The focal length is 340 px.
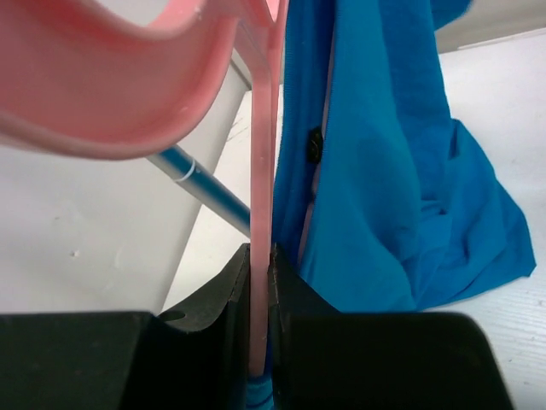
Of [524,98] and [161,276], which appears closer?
[524,98]

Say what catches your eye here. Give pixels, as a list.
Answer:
- curved hook (111,94)
- t-shirt (384,188)

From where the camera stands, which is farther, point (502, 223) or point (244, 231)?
point (502, 223)

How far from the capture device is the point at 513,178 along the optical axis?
37.9cm

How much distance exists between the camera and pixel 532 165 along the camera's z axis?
1.232ft

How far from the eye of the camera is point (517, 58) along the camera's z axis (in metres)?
0.445

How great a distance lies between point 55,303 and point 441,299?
17.62 inches

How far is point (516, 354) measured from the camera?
1.013 ft

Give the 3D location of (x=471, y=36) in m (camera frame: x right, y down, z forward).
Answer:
(0.297, -0.259, 0.504)

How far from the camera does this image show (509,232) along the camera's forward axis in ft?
1.153

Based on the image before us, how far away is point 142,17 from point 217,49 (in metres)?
0.523

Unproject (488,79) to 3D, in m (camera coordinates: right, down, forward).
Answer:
(0.290, -0.174, 0.452)

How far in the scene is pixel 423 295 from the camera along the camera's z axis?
0.354m

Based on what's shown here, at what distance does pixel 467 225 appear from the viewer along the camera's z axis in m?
0.368

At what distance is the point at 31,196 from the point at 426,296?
0.453m

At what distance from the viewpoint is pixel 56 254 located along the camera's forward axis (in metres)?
0.409

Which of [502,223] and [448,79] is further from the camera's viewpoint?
[448,79]

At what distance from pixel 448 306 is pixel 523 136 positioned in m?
0.223
